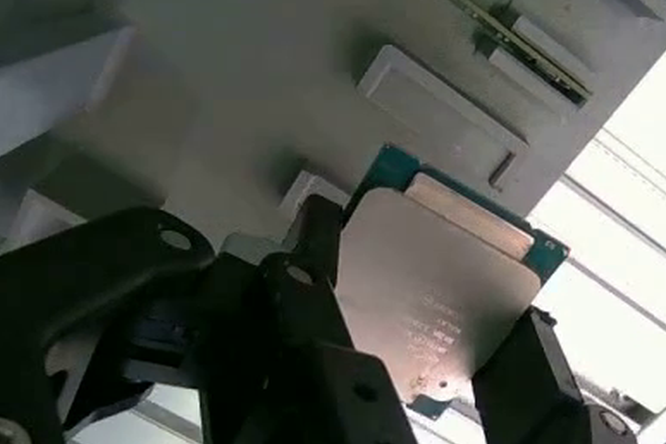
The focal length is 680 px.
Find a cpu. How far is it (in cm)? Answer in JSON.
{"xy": [434, 291], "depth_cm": 14.1}
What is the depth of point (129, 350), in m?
0.100
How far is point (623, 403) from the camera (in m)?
0.288
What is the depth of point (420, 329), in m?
0.145
